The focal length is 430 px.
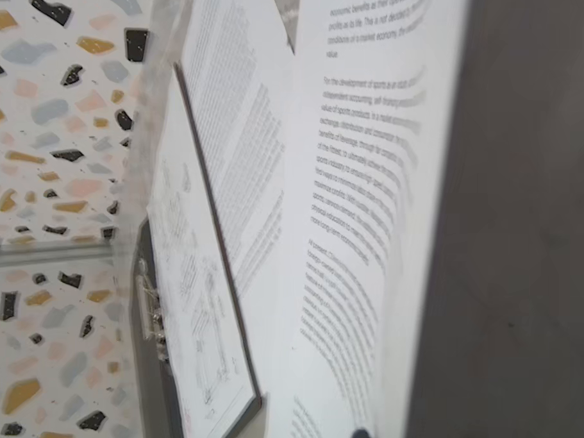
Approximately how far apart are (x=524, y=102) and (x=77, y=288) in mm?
1040

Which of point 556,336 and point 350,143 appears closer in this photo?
point 556,336

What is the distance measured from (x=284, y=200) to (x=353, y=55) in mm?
87

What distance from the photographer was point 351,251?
0.594 ft

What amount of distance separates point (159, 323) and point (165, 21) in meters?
0.313

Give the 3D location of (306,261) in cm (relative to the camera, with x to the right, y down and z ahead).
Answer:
(0.9, 2.0, 21.9)

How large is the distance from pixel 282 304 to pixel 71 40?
52.6 centimetres

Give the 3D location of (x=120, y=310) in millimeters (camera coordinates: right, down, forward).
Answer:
(-318, 166, 928)

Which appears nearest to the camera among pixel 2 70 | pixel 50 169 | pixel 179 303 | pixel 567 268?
pixel 567 268

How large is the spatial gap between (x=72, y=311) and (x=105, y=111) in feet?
1.453

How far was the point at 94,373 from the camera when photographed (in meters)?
0.943

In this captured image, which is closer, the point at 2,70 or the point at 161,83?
the point at 161,83

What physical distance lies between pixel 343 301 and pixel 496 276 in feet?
0.278

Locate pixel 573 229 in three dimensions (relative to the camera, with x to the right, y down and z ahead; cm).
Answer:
(6.8, 0.3, 9.3)

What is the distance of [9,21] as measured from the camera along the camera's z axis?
0.579 m

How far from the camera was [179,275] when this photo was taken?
1.494 feet

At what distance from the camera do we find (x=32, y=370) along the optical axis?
3.012ft

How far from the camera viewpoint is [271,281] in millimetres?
259

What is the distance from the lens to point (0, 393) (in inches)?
35.02

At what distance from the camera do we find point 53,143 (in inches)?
30.07

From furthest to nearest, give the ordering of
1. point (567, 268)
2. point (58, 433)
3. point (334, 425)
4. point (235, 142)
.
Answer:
1. point (58, 433)
2. point (235, 142)
3. point (334, 425)
4. point (567, 268)

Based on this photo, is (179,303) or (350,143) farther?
(179,303)

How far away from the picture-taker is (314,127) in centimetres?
20.5
